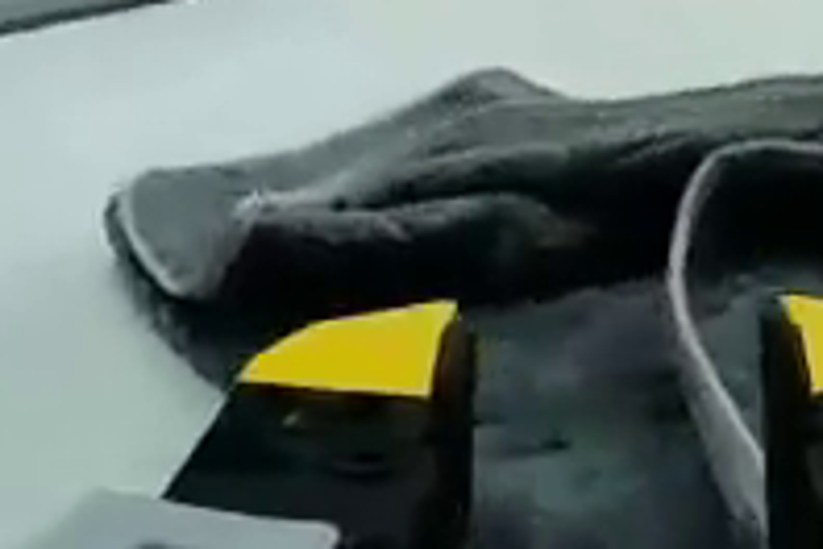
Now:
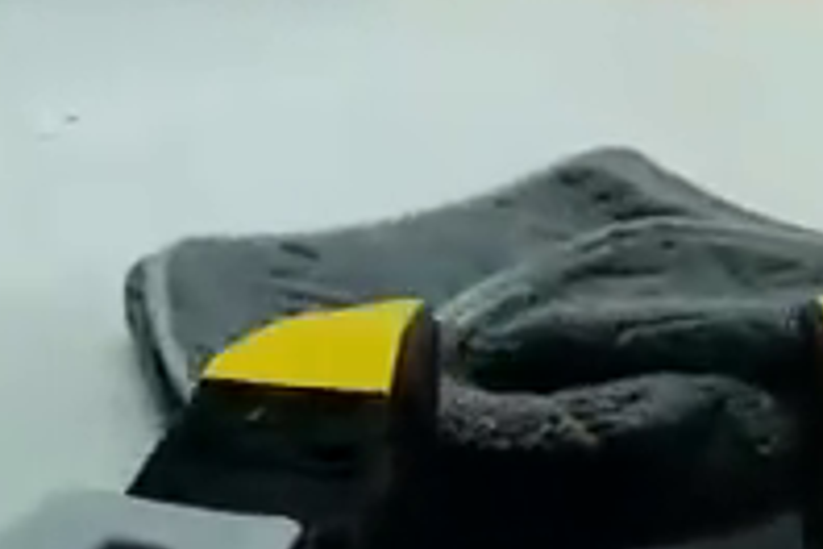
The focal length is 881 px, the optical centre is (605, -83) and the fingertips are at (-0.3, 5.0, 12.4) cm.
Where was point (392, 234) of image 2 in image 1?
[313, 154]
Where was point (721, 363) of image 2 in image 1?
[515, 185]
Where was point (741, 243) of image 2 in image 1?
[538, 109]
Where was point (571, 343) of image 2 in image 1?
[418, 185]
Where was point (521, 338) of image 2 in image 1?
[388, 189]
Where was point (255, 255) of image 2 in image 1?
[204, 182]
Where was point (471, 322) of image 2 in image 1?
[356, 186]
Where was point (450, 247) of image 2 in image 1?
[359, 157]
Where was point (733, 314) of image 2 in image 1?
[525, 152]
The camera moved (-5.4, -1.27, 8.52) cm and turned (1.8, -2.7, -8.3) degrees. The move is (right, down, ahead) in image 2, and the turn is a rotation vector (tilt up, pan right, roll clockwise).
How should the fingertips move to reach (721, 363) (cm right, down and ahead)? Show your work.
In image 1: (515, 185)
Lens distortion: too large to triangulate
Depth by eye: about 18.0 cm
Right of the camera: about 2.6 cm
Down from the camera: about 10.1 cm
From the fingertips = (right, down, depth) - fingertips = (2.6, 10.1, 18.0) - (-0.3, 5.0, 12.4) = (2.9, 5.1, 5.6) cm
Between the fingers? no
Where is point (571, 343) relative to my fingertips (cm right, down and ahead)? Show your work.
In image 1: (418, 185)
Lens distortion: too large to triangulate
Depth by eye: about 19.4 cm
Right of the camera: about -0.8 cm
Down from the camera: about 10.2 cm
From the fingertips = (right, down, depth) - fingertips = (-0.8, 10.2, 19.4) - (-0.3, 5.0, 12.4) = (-0.5, 5.2, 7.0) cm
Between the fingers? no
